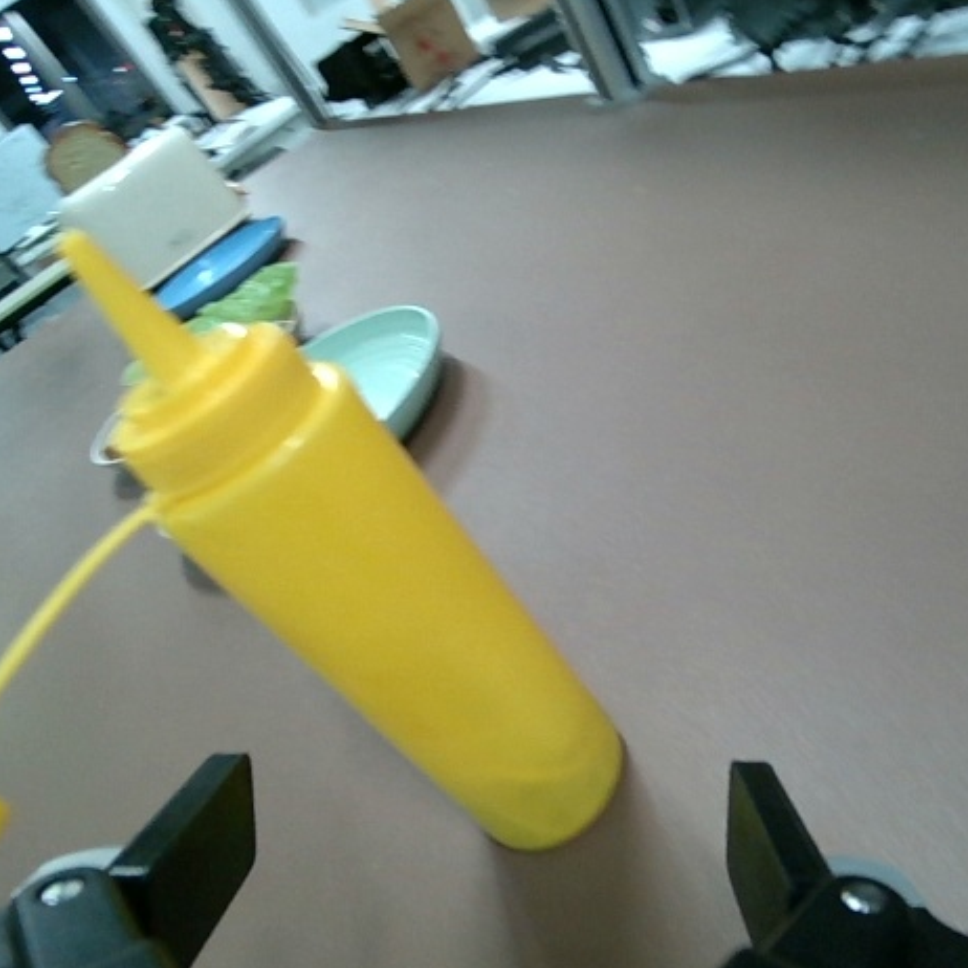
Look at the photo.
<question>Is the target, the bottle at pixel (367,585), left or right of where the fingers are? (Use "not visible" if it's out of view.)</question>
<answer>left</answer>
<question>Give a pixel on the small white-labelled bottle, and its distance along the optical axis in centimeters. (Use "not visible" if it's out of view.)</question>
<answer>not visible</answer>
